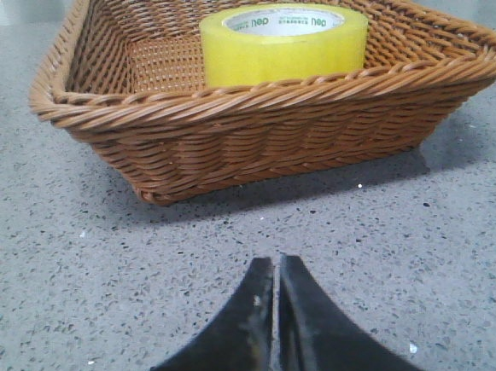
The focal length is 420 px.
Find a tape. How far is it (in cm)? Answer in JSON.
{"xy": [283, 43], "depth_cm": 23.4}
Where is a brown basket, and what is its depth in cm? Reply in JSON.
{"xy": [257, 128], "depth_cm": 18.7}
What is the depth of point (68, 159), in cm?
26.1
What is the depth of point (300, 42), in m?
0.235
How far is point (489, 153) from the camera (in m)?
0.257
